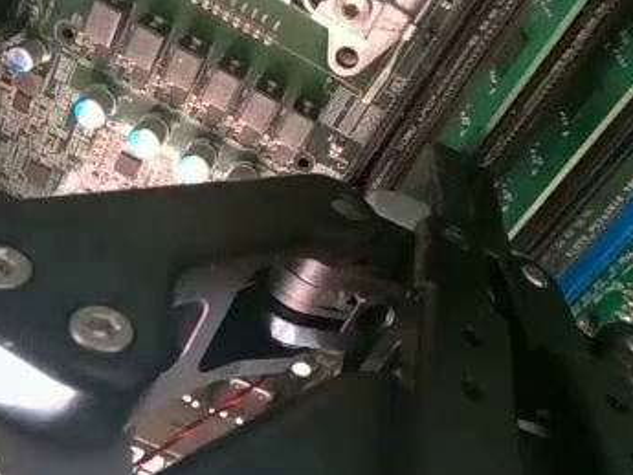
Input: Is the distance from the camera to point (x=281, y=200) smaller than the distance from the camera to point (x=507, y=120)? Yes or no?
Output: Yes
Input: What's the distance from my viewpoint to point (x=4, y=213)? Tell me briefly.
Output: The depth is 0.085 m.
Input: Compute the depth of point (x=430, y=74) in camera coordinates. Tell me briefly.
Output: I'd estimate 0.176 m.
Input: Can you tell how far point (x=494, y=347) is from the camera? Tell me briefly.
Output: Roughly 0.093 m.
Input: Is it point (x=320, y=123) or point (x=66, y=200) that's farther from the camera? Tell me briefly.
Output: point (x=320, y=123)
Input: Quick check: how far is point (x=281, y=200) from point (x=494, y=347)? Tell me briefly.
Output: Best guess: 0.041 m.
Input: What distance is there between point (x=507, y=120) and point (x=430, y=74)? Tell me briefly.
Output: Roughly 0.023 m in a straight line.
